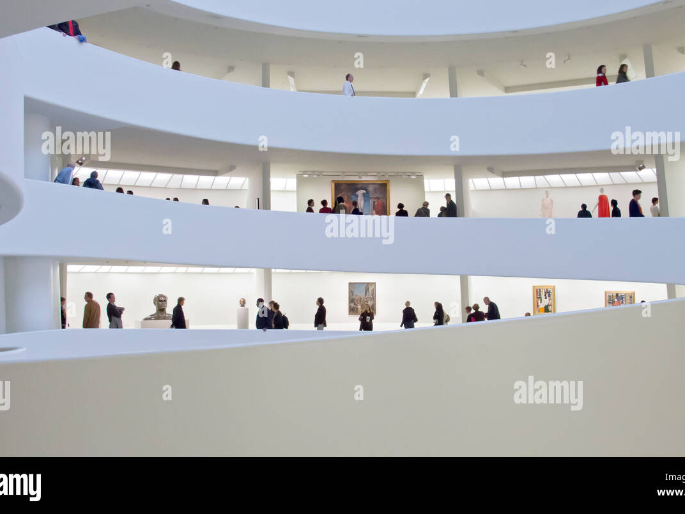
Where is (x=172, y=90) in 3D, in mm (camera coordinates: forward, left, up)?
(16437, 4077, 3989)

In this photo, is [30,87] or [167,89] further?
[167,89]

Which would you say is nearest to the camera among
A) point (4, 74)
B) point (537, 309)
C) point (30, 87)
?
point (4, 74)

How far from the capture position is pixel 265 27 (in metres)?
18.5

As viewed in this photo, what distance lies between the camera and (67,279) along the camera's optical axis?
2348 cm

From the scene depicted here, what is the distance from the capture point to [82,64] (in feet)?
47.0

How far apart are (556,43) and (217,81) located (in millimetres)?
9760

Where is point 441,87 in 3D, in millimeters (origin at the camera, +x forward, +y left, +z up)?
(23592, -3433, 5872)

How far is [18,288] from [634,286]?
19018 millimetres

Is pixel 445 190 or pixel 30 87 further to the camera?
pixel 445 190

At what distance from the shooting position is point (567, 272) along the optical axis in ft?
53.7

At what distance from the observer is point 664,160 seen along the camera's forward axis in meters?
18.3

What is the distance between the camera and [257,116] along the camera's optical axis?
699 inches

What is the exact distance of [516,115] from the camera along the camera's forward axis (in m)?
18.0

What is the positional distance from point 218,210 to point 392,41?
24.7 ft

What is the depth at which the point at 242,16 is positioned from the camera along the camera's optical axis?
17948 mm

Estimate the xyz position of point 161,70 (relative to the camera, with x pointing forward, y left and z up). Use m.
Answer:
(16.14, 4.24, 4.40)

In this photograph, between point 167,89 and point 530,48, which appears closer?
point 167,89

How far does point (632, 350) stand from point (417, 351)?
5.96 feet

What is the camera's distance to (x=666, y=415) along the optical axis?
569 centimetres

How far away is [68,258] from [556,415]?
11.6 meters

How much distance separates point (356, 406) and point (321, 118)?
13260mm

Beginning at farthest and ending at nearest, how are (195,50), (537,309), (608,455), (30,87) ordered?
1. (537,309)
2. (195,50)
3. (30,87)
4. (608,455)
